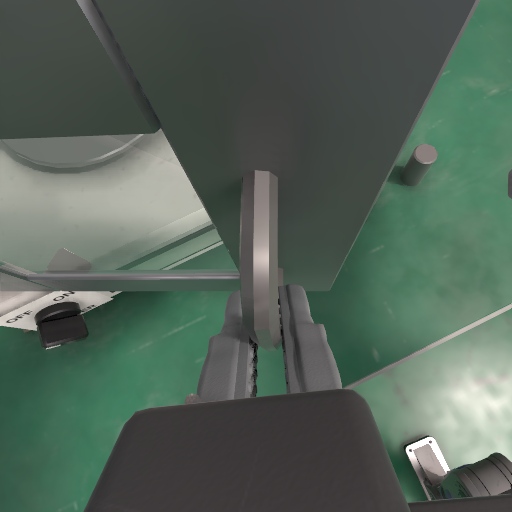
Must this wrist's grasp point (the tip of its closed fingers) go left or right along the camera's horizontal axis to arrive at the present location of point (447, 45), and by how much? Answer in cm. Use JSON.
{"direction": "right", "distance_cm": 2.5}

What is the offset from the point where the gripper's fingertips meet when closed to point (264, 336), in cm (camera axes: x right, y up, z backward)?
(-0.3, -0.1, 6.2)

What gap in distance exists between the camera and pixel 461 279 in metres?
0.334

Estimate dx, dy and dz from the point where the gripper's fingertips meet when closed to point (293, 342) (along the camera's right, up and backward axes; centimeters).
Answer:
(0.7, -0.6, 4.8)

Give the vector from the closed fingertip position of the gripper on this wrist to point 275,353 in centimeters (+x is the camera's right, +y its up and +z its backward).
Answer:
(1.2, -6.4, -16.3)

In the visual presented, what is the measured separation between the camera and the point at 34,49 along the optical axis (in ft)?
0.200

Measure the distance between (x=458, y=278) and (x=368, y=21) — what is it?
0.328 metres

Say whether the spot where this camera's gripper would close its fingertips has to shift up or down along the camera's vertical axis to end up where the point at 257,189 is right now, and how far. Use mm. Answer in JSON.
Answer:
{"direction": "up", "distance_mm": 38}

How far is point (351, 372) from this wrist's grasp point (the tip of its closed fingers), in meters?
0.187

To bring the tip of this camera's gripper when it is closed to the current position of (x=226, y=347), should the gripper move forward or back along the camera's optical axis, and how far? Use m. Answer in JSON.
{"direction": "back", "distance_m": 0.047}

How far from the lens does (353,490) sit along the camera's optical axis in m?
0.034

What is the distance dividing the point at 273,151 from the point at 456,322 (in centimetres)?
30.1

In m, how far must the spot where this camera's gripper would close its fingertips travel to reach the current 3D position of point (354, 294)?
0.191

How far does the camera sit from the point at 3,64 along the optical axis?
0.064 m

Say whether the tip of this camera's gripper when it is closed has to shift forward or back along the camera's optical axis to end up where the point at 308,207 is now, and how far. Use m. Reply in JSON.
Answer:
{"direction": "back", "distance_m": 0.048}

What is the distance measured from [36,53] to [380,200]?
33.8cm

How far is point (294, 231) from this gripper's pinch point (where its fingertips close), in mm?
41

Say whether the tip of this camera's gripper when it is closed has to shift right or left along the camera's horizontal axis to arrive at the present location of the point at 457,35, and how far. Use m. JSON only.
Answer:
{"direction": "right", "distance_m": 0.025}

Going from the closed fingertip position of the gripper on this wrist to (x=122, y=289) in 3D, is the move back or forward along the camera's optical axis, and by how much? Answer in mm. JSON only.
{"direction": "forward", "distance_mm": 90}

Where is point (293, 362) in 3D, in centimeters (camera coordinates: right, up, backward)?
(1.1, -3.1, -10.9)
